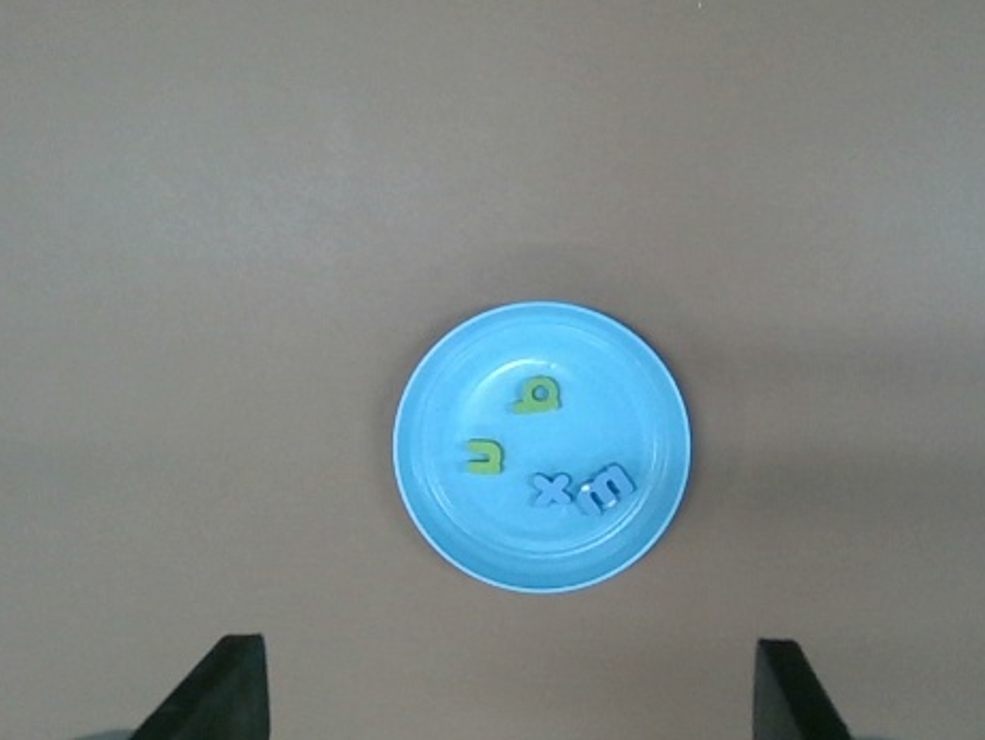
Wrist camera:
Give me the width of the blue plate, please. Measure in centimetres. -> Around 19.9 cm.
